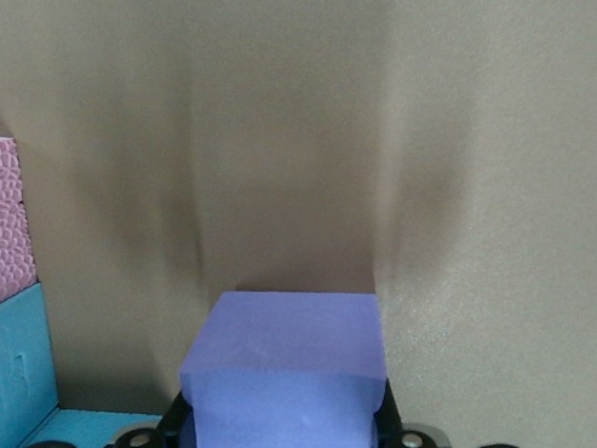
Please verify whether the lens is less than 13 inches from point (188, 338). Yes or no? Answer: Yes
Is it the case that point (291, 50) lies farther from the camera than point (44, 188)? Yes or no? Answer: No
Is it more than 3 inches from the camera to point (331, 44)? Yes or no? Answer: Yes
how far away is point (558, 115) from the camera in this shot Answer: 6.0 inches
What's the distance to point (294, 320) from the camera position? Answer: 6.1 inches
